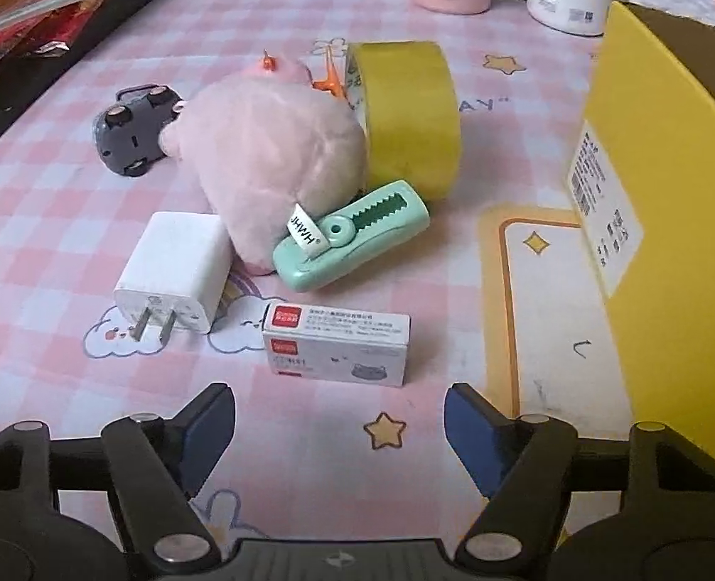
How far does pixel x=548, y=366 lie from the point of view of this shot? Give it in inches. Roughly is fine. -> It's 9 in away.
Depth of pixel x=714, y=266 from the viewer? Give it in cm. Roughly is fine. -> It's about 15 cm away.
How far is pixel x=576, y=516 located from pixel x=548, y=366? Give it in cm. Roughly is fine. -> It comes to 7 cm.
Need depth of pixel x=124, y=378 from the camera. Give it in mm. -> Close to 213 mm.
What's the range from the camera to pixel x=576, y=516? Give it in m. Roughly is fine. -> The camera is 0.16 m from pixel x=576, y=516.
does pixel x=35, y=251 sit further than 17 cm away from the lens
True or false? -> true
